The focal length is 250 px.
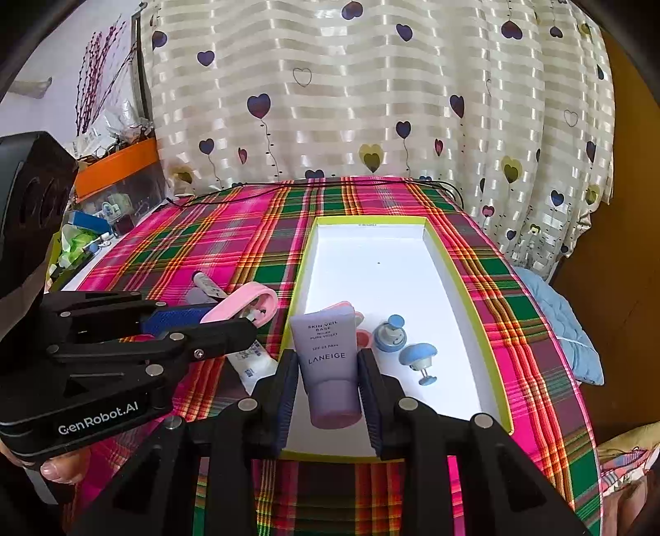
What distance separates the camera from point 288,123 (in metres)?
0.50

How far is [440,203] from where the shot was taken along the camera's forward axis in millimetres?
437

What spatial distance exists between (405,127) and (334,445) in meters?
0.64

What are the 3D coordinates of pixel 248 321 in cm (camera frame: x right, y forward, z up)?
(-4.3, 13.3, -1.7)

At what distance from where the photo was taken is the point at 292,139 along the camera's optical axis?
1.750ft

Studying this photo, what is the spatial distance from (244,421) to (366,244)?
28.3cm

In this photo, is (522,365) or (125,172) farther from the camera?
(125,172)

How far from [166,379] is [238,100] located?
25.81 inches

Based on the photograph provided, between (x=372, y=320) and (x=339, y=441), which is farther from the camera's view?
(x=372, y=320)

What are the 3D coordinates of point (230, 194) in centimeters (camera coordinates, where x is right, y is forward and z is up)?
(-23.8, 56.0, 23.4)

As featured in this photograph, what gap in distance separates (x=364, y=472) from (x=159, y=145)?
30.91 inches

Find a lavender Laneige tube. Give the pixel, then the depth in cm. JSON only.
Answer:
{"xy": [328, 351], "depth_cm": 11.9}

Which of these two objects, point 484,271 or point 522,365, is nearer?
point 522,365

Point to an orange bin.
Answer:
(120, 164)

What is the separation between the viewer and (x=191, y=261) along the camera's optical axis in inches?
13.29

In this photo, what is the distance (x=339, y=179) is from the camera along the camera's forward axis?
1.839 ft

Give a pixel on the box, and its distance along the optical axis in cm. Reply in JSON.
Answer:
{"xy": [440, 302], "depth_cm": 23.9}

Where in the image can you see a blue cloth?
(553, 326)

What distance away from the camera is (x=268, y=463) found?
140 mm

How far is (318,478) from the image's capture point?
131mm

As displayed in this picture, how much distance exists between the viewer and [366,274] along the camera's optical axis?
27.9 centimetres
